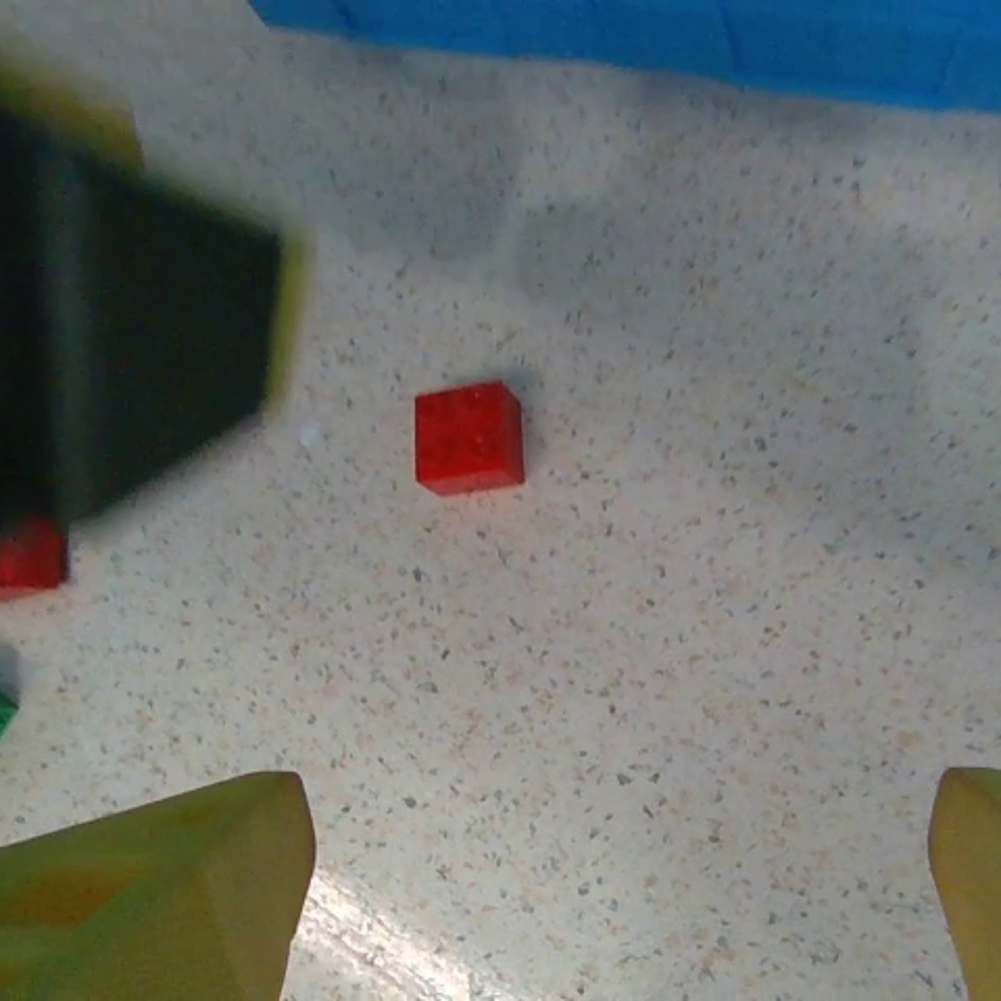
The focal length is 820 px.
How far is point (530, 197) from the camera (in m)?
0.307
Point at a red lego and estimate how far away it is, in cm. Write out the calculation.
Position in the image: (470, 436)
Edge pixels: (464, 386), (471, 490)
Apparent size = √((471 - 464)² + (490 - 386)²) = 104 px
Actual size ≈ 3.5 cm
Depth = focal length · actual size / apparent size = 820 · 3.5 / 104 = 27.6 cm
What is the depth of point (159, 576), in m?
0.305
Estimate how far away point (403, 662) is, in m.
0.275
